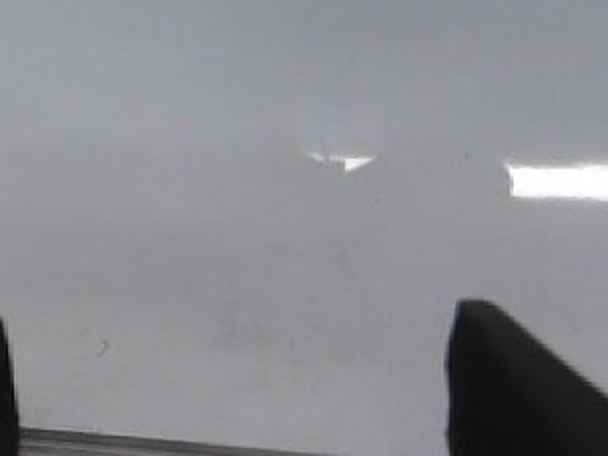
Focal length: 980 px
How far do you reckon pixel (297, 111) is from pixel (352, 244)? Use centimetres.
Approx. 3.8cm.
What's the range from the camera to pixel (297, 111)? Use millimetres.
Approx. 262mm.
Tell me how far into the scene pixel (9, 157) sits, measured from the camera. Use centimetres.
Approx. 27.5cm.
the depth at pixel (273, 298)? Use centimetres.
Approx. 27.1cm.
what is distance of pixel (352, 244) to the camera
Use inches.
Approx. 10.4in.
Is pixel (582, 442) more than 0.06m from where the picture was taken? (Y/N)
Y.
